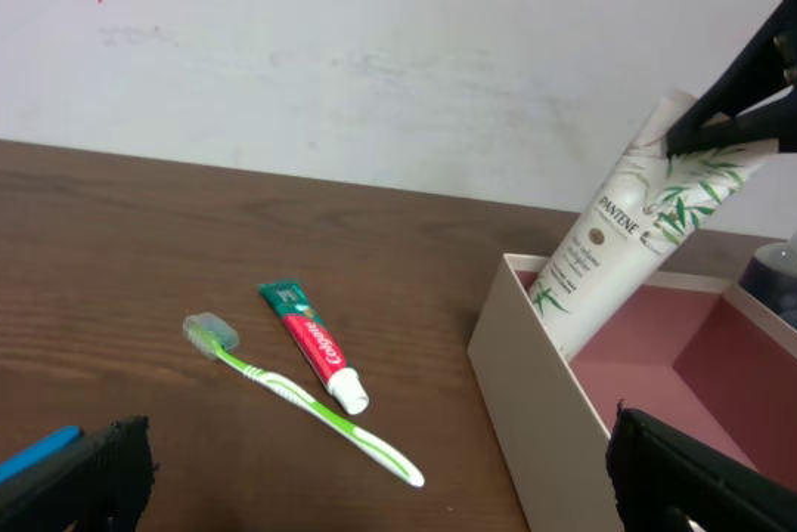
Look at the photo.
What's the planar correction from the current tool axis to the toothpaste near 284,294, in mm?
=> To line the gripper up with the toothpaste near 284,294 in its own frame, it should move 68 millimeters to the left and 113 millimeters down.
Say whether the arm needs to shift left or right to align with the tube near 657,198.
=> My answer: right.
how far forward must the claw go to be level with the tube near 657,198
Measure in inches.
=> 6.8 inches more.
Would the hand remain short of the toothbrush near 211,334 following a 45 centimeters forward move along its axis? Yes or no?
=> No.
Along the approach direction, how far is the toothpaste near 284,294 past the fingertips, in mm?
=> 257 millimeters ahead.
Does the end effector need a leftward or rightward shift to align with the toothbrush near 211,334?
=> My answer: left.
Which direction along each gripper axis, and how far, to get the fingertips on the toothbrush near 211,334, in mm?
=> Shift 108 millimeters to the left, 112 millimeters down and 201 millimeters forward.
